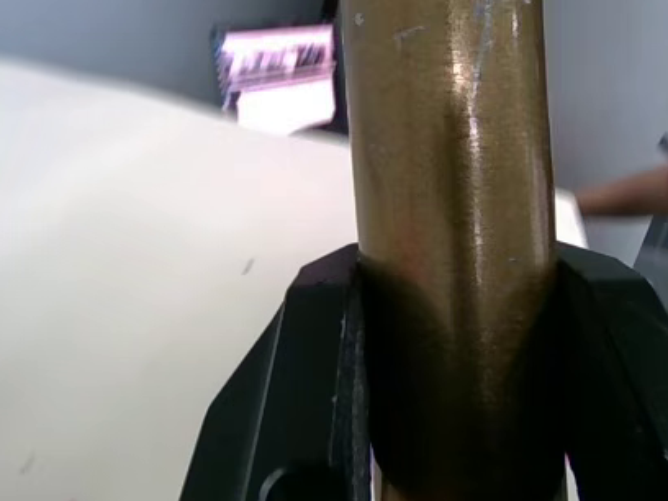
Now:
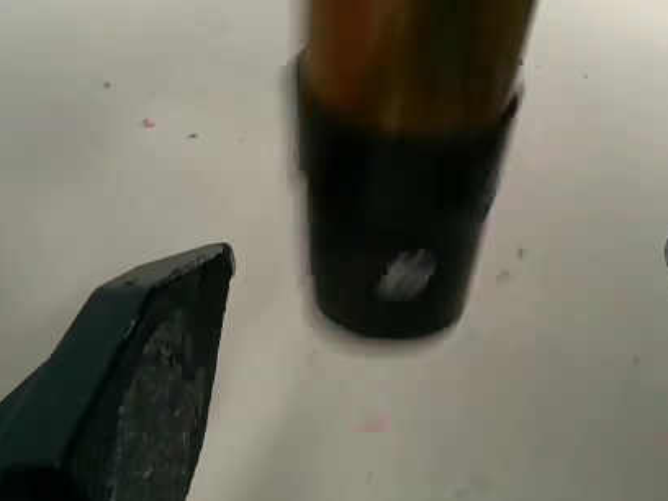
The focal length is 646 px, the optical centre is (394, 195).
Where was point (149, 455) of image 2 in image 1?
on the gripper
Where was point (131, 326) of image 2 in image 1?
on the gripper
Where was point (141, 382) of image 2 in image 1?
on the gripper
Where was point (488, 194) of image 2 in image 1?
on the gripper
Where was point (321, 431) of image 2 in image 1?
out of view
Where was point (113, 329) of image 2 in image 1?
on the gripper
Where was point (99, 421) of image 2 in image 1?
on the gripper
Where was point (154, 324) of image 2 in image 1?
on the gripper
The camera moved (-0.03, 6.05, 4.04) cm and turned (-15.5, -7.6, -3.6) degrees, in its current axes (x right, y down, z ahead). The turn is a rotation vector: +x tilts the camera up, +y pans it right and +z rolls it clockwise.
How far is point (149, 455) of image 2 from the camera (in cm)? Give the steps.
In image 1: it moves with the camera, so can't triangulate
Depth ≈ 6.9 cm
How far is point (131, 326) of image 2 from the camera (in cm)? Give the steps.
In image 1: it moves with the camera, so can't triangulate
Depth ≈ 6.7 cm
